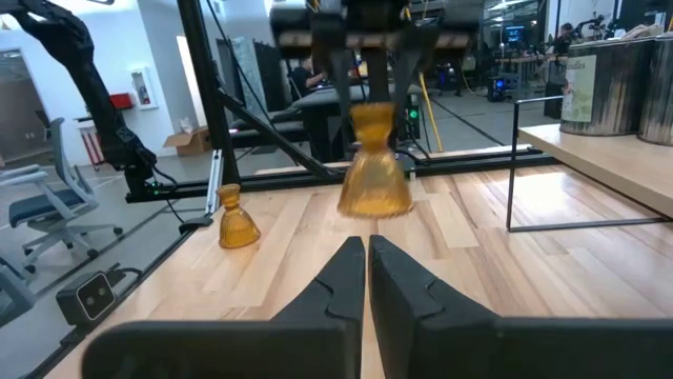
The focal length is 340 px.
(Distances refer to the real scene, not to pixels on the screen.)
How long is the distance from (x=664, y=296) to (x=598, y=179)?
6.33 inches

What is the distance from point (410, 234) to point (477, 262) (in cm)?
11.2

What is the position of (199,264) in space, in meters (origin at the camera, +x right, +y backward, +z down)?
(-0.202, -0.508, 0.109)

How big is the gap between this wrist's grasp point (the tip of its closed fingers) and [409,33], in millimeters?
239

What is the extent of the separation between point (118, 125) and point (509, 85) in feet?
18.618

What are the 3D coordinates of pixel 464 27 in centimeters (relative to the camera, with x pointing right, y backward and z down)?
(11.3, -29.4, -14.2)

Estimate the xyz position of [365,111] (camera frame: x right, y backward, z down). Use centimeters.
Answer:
(2.6, -28.0, -6.6)

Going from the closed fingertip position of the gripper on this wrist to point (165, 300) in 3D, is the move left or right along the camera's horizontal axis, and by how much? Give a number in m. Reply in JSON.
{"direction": "left", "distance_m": 0.225}

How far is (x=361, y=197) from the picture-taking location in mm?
282

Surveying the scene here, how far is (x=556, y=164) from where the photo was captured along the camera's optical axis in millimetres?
707

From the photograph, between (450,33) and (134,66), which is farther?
(134,66)

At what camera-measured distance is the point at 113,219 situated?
3142 millimetres

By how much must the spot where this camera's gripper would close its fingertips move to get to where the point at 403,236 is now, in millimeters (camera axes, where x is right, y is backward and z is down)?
(93, -400, 48)

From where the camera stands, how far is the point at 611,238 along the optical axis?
430 millimetres

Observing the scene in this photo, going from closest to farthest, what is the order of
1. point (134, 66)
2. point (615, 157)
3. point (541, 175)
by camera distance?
1. point (615, 157)
2. point (541, 175)
3. point (134, 66)

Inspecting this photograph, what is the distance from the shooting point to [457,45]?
307 millimetres

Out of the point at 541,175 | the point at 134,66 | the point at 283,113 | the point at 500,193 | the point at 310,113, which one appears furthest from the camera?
the point at 134,66

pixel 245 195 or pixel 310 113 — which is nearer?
pixel 245 195

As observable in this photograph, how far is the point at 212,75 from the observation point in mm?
720

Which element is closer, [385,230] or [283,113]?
[385,230]

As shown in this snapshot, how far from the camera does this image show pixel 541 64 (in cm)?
491.2

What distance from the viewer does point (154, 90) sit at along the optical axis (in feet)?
16.429

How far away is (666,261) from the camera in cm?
37.6

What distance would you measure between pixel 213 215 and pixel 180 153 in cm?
524.8

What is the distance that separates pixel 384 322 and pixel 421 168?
27.36 inches

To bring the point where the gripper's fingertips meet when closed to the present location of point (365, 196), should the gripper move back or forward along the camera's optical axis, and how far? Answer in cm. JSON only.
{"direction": "forward", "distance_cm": 17.2}

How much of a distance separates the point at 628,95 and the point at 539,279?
20.5 cm
